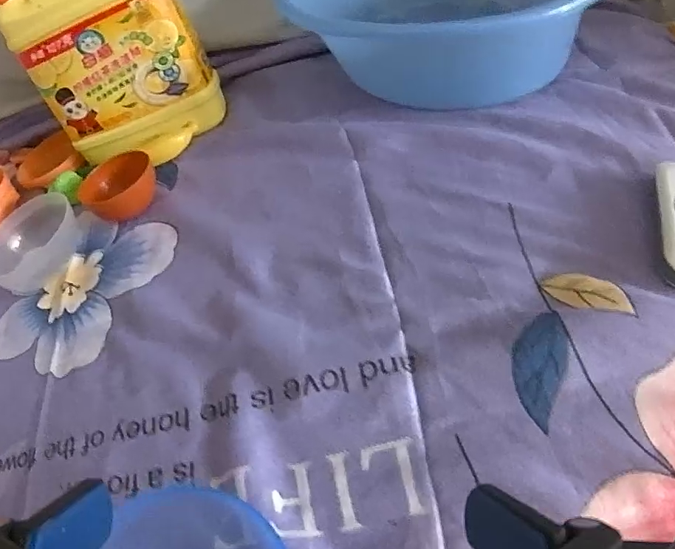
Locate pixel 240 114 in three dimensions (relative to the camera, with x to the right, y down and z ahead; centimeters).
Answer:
(-8.5, -14.7, 47.9)

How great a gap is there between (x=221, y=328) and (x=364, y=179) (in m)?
0.14

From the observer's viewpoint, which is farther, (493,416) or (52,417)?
(52,417)

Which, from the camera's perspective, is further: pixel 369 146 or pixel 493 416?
pixel 369 146

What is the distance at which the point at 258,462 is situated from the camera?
251 millimetres

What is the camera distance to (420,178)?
36.0 cm

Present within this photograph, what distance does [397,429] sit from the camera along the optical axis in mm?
247

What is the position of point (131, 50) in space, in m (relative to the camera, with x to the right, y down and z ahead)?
(-0.163, -0.190, 0.403)

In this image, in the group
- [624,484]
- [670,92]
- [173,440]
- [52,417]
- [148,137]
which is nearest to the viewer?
[624,484]

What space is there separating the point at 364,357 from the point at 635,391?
13.7cm

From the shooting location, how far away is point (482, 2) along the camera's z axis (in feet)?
1.62

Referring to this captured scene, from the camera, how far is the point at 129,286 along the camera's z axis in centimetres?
36.2

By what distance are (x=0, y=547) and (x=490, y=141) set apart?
0.37 metres

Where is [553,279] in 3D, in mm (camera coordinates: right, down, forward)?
(116, 0, 280)

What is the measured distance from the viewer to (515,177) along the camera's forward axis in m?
0.34

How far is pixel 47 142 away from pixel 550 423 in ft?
1.81

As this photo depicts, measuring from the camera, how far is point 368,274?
316mm

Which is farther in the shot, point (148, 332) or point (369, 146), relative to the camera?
point (369, 146)

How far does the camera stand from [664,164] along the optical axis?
0.30 m

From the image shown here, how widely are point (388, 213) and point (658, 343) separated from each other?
0.18 m

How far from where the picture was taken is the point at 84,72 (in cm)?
40.7

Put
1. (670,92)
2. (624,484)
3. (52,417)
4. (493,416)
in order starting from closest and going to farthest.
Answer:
(624,484)
(493,416)
(52,417)
(670,92)
